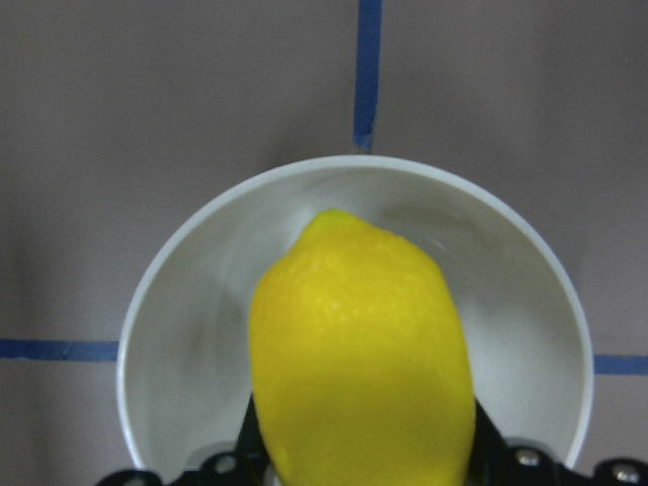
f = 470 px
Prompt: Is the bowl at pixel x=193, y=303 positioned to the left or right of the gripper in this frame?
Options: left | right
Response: left

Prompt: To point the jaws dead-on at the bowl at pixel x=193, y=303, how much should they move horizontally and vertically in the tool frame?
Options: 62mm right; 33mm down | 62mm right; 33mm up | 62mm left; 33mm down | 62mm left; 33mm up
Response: 62mm left; 33mm up

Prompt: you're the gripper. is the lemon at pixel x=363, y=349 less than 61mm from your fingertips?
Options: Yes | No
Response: Yes

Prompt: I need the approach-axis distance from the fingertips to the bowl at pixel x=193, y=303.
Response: 21mm

